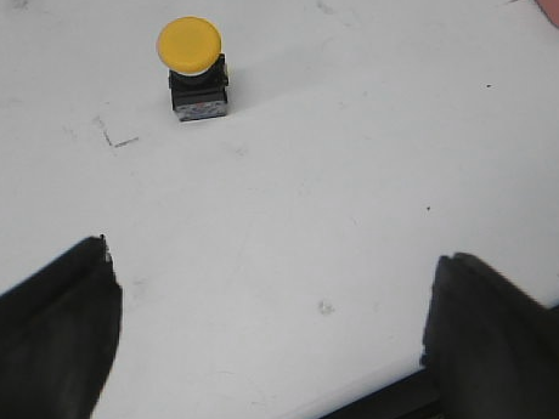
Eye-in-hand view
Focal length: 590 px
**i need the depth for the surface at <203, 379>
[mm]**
~359 mm

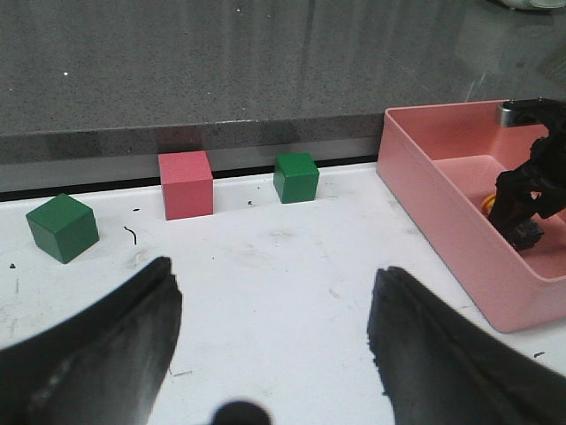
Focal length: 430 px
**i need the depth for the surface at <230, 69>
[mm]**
~682 mm

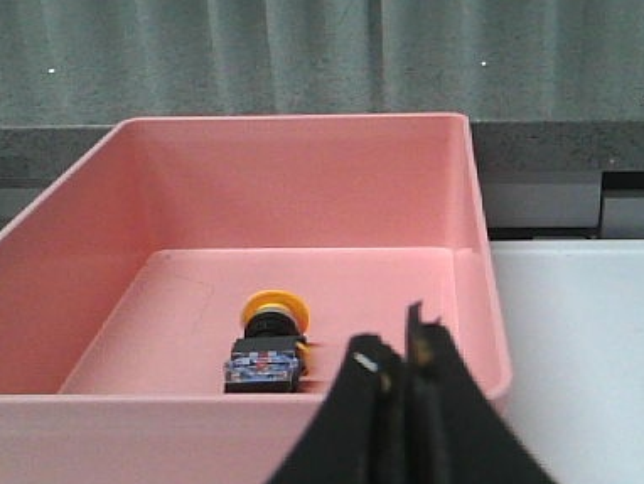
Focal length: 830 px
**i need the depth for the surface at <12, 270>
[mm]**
~427 mm

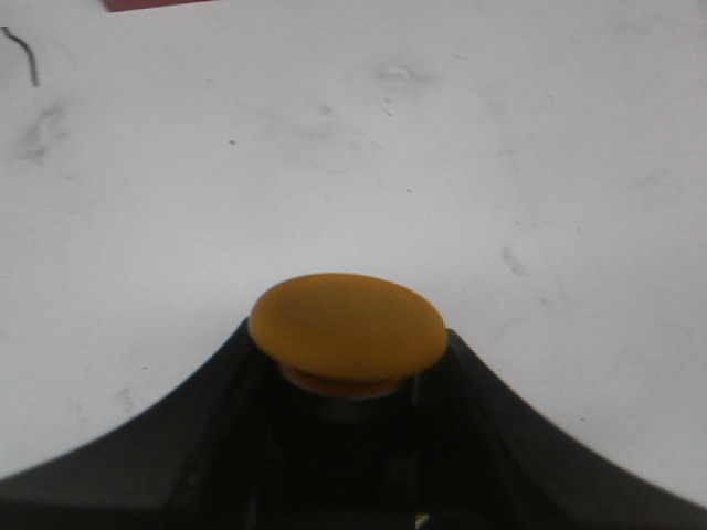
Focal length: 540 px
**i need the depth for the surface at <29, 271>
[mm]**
~239 mm

